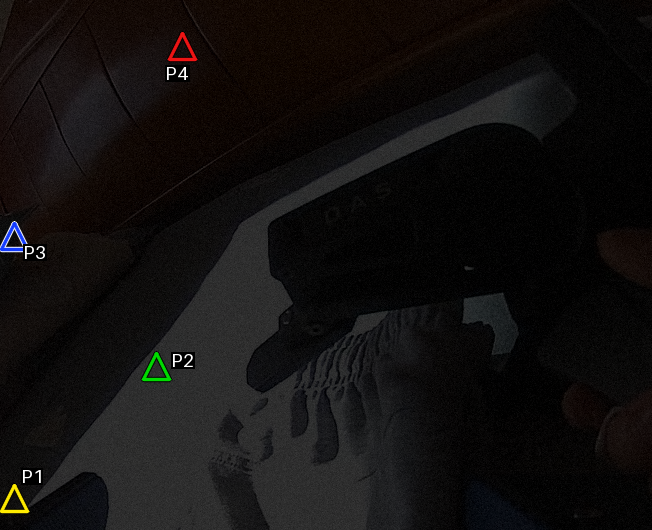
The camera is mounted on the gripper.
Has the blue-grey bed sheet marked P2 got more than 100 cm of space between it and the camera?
no
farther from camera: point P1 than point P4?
no
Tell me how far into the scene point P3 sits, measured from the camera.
92.5 cm
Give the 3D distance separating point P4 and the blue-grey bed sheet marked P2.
55.1 cm
